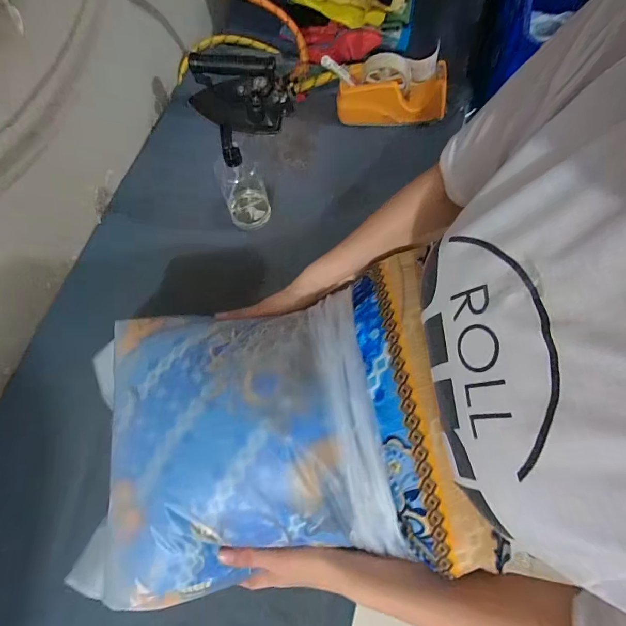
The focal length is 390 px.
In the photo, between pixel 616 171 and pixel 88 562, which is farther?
pixel 88 562

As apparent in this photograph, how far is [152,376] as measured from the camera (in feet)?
1.406

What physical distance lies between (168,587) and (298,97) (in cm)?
79.2

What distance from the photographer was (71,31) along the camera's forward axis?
572 mm

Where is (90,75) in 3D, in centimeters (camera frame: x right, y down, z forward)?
(-36.6, -39.1, 63.5)

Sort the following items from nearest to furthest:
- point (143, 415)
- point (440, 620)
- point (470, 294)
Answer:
point (470, 294) → point (440, 620) → point (143, 415)

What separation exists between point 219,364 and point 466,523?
0.276 metres

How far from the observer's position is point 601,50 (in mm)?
206

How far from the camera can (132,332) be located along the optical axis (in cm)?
48.2

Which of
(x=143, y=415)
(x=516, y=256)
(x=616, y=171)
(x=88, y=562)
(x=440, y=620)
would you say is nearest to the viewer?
(x=616, y=171)

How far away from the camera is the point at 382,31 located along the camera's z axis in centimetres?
83.2

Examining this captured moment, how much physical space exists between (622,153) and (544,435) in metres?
0.153

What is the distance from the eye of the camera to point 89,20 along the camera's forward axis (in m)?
0.592

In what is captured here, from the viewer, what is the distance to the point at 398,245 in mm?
466

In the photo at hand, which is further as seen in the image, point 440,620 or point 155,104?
point 155,104

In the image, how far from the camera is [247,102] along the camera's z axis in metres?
0.752

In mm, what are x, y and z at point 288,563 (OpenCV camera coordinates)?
(-25, 253, 389)

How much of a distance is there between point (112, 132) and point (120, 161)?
0.057 meters

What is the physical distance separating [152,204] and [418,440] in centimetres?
62.9

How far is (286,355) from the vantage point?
1.353 feet

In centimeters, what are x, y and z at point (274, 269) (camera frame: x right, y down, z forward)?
(-6.7, -7.6, 67.4)

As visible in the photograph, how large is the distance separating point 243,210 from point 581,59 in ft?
1.835

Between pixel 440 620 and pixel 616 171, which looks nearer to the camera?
pixel 616 171
